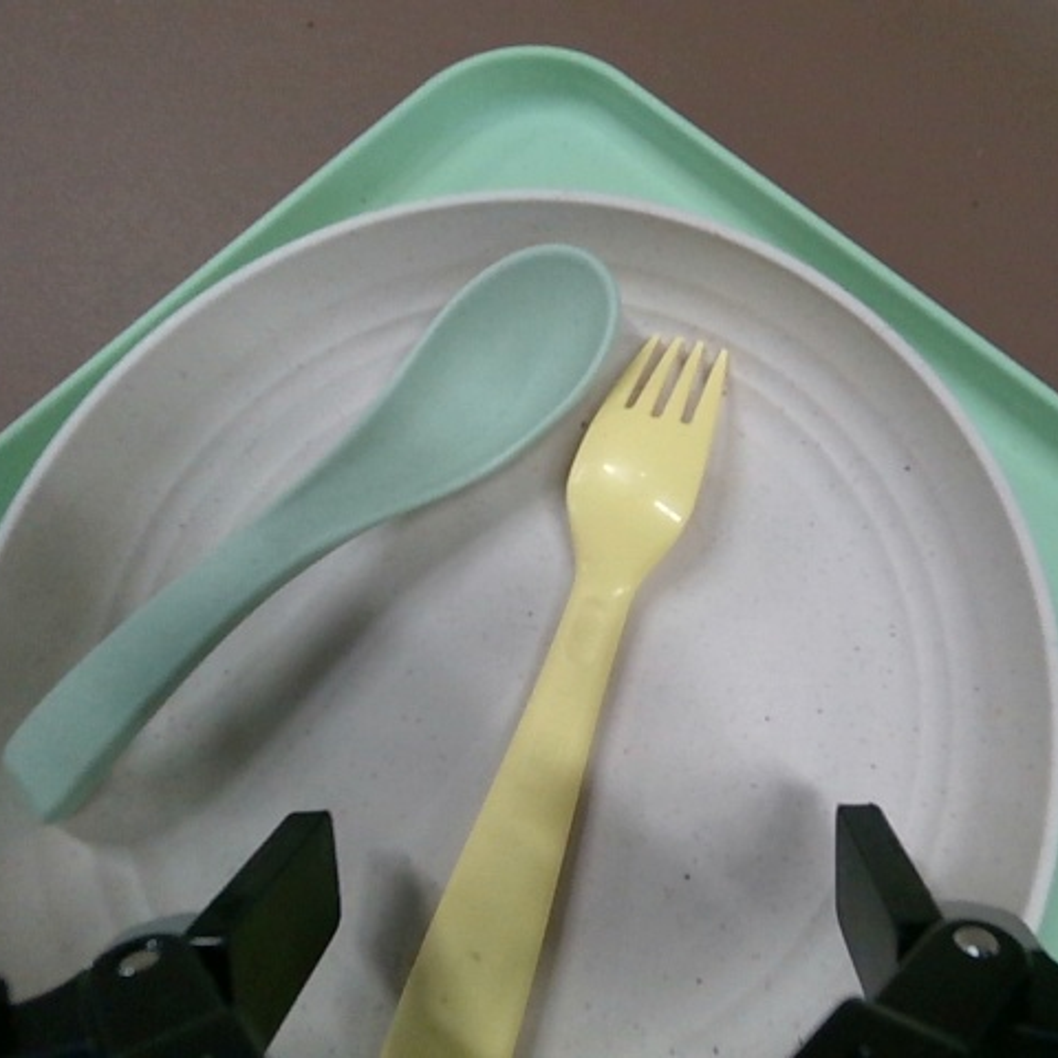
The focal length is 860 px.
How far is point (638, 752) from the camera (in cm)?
16.5
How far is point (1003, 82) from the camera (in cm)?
22.1
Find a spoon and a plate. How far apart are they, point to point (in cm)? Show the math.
Spoon: at (512, 353), depth: about 17.6 cm
Plate: at (845, 640), depth: about 16.8 cm
Gap in the image plane: about 8.8 cm
Depth gap = 17.6 - 16.8 = 0.8 cm
Total distance = sqrt(gap in the image plane^2 + depth gap^2) = sqrt(8.8^2 + 0.8^2) = 8.8 cm
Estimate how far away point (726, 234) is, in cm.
17.1
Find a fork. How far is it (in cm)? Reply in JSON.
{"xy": [644, 452], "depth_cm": 16.7}
